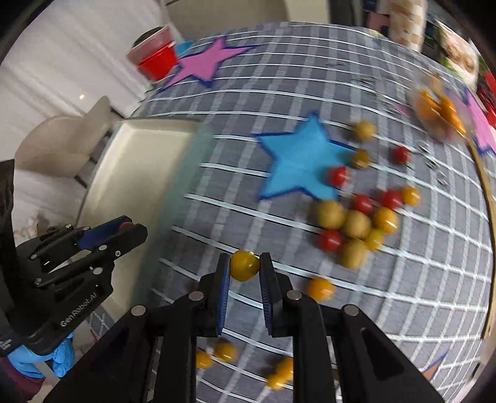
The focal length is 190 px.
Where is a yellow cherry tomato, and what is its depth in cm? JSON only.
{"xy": [245, 265], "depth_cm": 11.3}
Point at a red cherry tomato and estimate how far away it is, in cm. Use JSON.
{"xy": [331, 241], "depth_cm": 15.3}
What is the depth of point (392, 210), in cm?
13.9
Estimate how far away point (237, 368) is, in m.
0.158
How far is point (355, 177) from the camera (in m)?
0.174
